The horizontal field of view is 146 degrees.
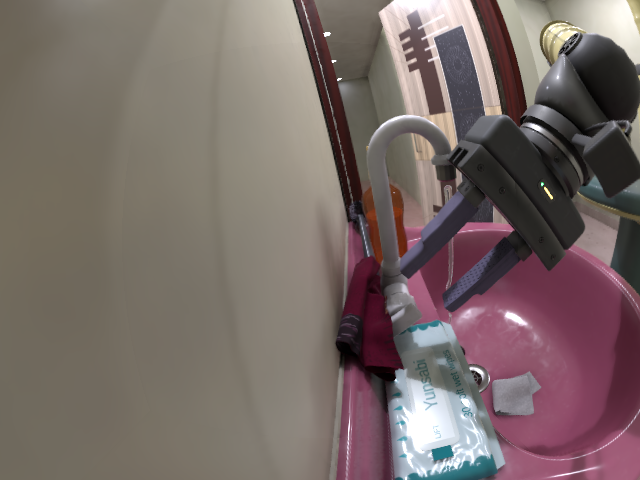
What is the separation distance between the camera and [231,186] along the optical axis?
6.8 cm

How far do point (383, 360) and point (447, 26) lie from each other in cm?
156.4

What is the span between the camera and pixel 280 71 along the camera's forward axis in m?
0.151

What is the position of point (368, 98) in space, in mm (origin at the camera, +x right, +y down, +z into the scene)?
(1195, -3487, 5464)

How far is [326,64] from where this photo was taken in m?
0.818

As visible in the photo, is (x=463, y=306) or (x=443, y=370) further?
(x=463, y=306)

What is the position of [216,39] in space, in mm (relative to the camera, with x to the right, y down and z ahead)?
(-36, -70, 63)

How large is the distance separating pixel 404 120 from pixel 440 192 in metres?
1.547

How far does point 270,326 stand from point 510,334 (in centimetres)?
47.7

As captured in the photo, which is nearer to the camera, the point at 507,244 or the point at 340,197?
the point at 507,244

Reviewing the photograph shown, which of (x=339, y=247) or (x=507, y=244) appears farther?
(x=339, y=247)

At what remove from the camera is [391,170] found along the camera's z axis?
18.367ft

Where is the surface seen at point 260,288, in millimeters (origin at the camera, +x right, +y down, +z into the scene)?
(-19, 15, 76)

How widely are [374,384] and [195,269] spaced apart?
0.624 feet

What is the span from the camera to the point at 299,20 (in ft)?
1.193

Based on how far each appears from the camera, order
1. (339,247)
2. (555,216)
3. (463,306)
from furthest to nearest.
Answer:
(463,306) → (339,247) → (555,216)

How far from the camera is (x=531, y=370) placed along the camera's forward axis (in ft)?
0.868

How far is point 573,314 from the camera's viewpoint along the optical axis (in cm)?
24.8

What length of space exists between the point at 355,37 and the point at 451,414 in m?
4.084

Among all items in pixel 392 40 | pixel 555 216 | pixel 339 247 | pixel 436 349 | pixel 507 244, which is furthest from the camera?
pixel 392 40

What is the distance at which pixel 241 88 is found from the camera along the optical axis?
0.082 m

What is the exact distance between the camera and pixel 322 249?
19.0 cm

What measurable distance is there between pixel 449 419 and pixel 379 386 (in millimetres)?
71
